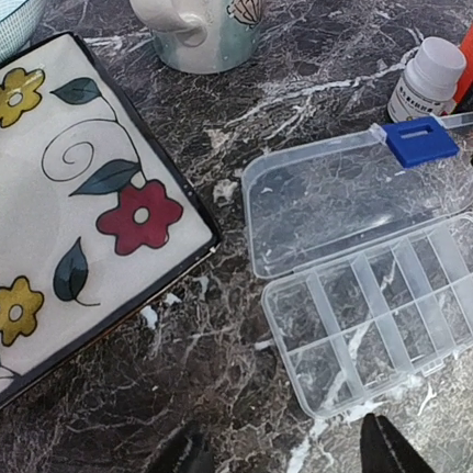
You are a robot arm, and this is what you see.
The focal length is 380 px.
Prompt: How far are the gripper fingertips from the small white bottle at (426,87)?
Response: ~7.4 inches

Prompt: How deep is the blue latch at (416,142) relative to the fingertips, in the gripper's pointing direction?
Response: ~2.5 inches

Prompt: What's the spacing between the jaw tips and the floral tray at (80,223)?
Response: ~5.7 inches

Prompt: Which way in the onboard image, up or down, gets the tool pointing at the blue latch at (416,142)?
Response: up

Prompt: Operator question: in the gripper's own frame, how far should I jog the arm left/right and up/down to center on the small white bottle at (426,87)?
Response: 3.1 inches to the right, 3.4 inches up

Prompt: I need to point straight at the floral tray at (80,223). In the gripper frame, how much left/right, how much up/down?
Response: 4.1 inches to the left, 0.9 inches up

